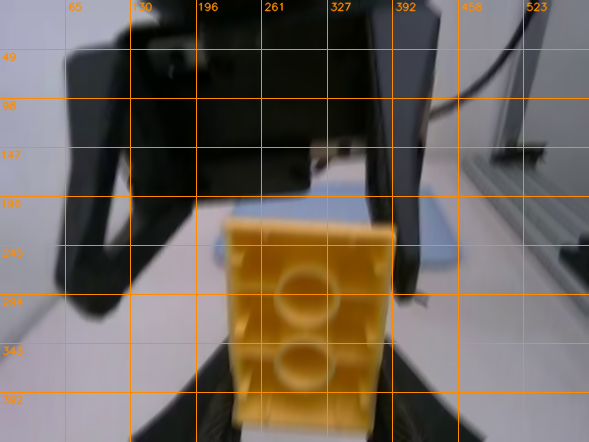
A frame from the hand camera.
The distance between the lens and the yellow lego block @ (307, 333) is 3.0 inches.
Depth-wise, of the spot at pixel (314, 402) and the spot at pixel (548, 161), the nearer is the spot at pixel (314, 402).
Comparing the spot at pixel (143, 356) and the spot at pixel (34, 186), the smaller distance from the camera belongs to the spot at pixel (143, 356).
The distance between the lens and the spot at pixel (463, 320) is 17.2 inches.
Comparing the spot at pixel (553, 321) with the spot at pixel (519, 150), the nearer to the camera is the spot at pixel (553, 321).
